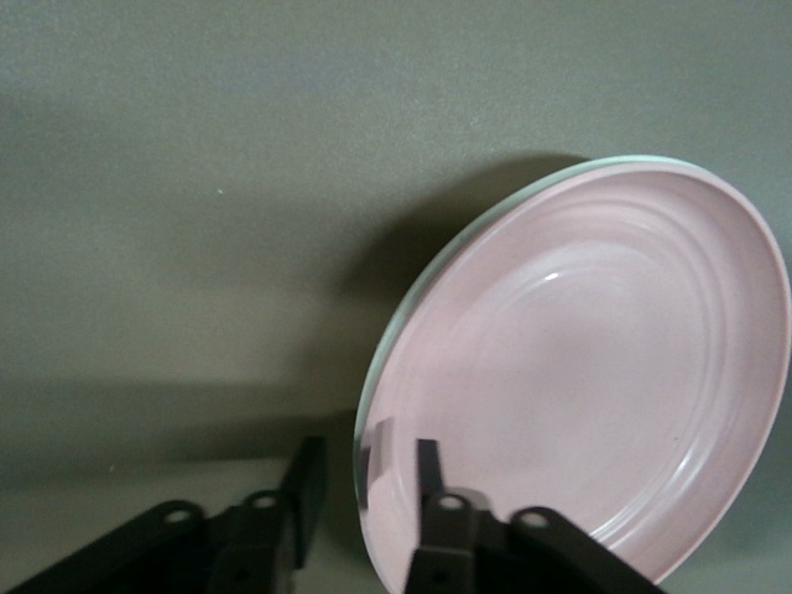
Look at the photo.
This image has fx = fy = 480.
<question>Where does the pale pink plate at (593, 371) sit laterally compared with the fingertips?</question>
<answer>For the pale pink plate at (593, 371): 8.4 centimetres to the right.</answer>
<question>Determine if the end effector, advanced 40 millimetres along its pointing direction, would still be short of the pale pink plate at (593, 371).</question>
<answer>No.</answer>
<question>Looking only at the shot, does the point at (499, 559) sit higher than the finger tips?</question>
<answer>No.</answer>
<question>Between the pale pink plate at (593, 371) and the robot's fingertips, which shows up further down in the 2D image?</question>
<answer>The robot's fingertips are further down in the 2D image.</answer>
